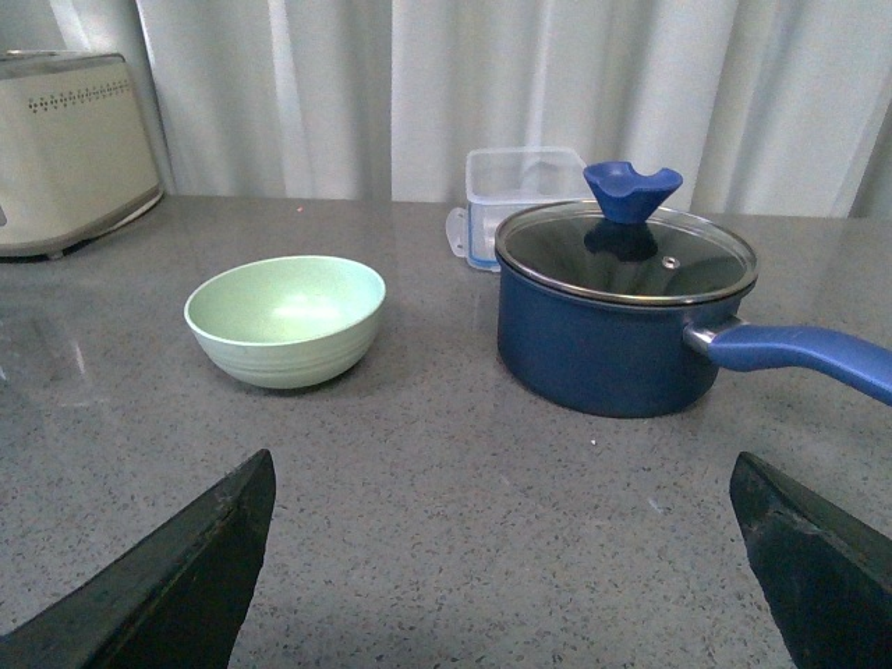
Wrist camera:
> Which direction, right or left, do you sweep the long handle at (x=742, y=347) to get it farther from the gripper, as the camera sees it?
Right.
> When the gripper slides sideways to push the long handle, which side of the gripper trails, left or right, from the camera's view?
Left.
